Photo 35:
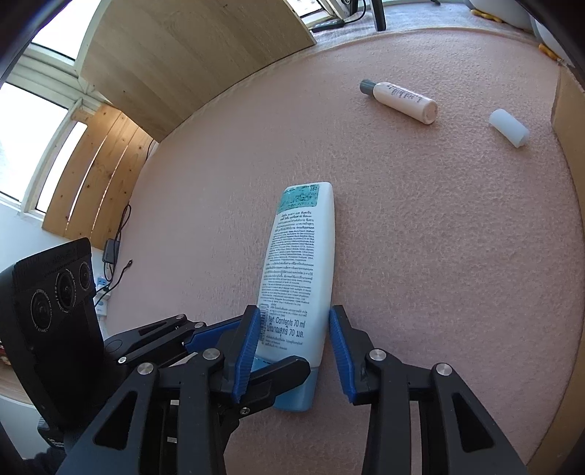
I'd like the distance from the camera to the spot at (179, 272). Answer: The distance from the camera to the spot at (179, 272) is 9.6 inches.
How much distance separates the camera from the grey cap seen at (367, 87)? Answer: The grey cap seen at (367, 87) lies at roughly 5.7 inches from the camera.
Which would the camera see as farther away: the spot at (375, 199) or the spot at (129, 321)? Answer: Of the spot at (375, 199) and the spot at (129, 321), the one sitting further away is the spot at (129, 321).
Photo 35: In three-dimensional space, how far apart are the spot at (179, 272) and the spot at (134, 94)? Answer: Going straight from the spot at (179, 272) to the spot at (134, 94) covers 21.1 inches.
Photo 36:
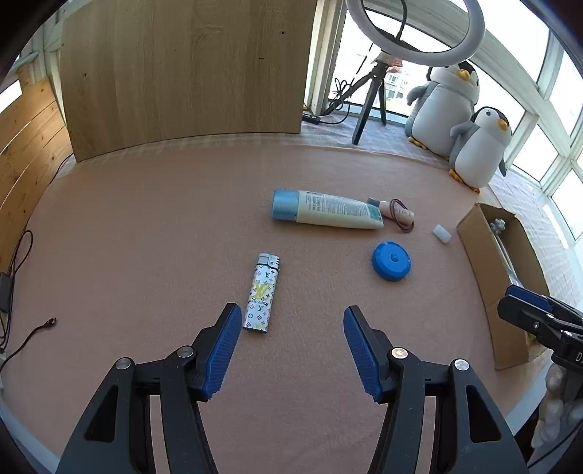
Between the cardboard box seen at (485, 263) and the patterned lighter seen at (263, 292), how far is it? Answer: The actual distance between the patterned lighter seen at (263, 292) and the cardboard box seen at (485, 263) is close to 12.4 inches.
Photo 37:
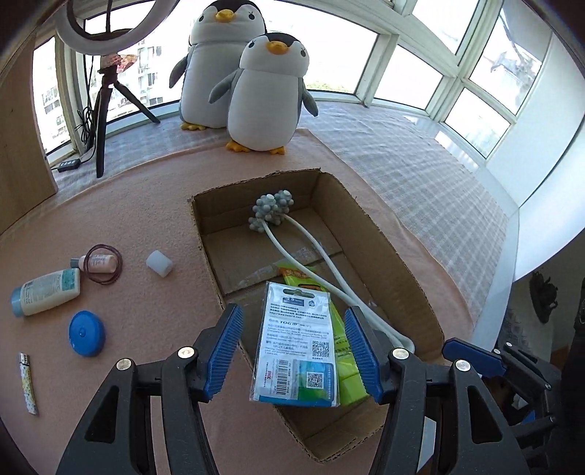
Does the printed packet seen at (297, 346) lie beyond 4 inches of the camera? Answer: yes
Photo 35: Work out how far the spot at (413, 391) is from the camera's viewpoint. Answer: The spot at (413, 391) has a depth from the camera of 2.4 inches.
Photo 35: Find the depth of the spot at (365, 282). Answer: The spot at (365, 282) sits 5.0 inches from the camera.
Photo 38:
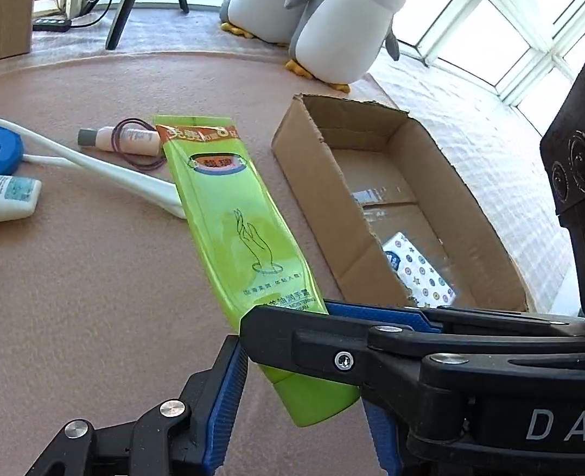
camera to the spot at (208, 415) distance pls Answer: From where the picture was taken, the spot at (208, 415) is about 2.8 inches away.
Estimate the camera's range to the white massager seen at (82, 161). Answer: As far as I can tell, the white massager seen at (82, 161) is 8.0 inches from the camera.
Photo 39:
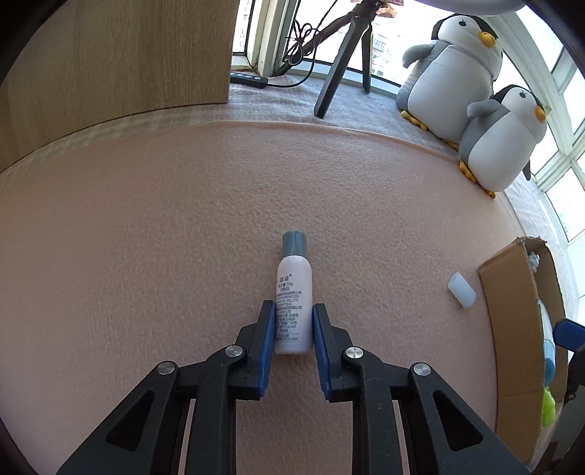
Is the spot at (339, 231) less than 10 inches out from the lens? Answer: yes
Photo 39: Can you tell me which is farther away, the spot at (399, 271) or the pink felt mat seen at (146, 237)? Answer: Given the spot at (399, 271) and the pink felt mat seen at (146, 237), the farther one from the lens is the spot at (399, 271).
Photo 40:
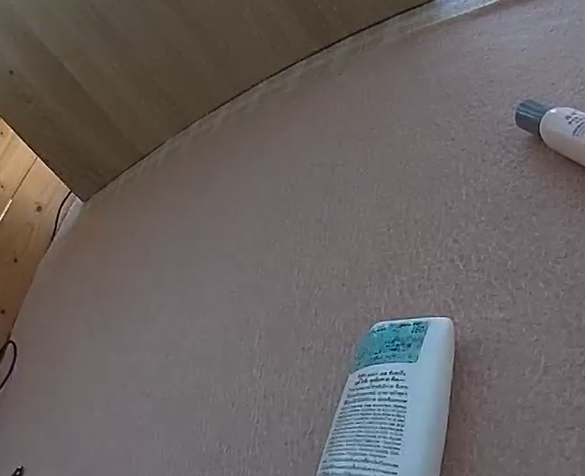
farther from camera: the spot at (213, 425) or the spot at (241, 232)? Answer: For the spot at (213, 425) versus the spot at (241, 232), the deeper object is the spot at (241, 232).
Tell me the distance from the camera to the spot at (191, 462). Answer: Along the camera's viewing axis, the spot at (191, 462) is 10.4 inches out.
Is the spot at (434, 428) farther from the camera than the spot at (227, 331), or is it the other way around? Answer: Between the spot at (434, 428) and the spot at (227, 331), the object deeper in the scene is the spot at (227, 331).
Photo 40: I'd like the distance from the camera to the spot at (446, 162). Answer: The estimated depth of the spot at (446, 162) from the camera is 10.3 inches.
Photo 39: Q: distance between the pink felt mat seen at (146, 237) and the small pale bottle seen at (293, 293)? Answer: The Euclidean distance from the pink felt mat seen at (146, 237) to the small pale bottle seen at (293, 293) measures 4.2 inches.
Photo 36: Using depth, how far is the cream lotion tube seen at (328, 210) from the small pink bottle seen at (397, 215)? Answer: Taking depth into account, the cream lotion tube seen at (328, 210) and the small pink bottle seen at (397, 215) are 4.3 inches apart.
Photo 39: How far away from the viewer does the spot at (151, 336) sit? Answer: The distance between the lens and the spot at (151, 336) is 4.1 inches.
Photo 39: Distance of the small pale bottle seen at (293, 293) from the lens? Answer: The small pale bottle seen at (293, 293) sits 4.6 inches from the camera.
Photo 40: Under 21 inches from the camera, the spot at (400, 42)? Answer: yes
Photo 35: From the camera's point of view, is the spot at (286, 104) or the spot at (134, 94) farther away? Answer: Comparing how far the spot at (134, 94) and the spot at (286, 104) are from the camera, the farther is the spot at (134, 94).
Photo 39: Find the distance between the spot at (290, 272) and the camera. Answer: Looking through the camera, the spot at (290, 272) is about 4.8 inches away.
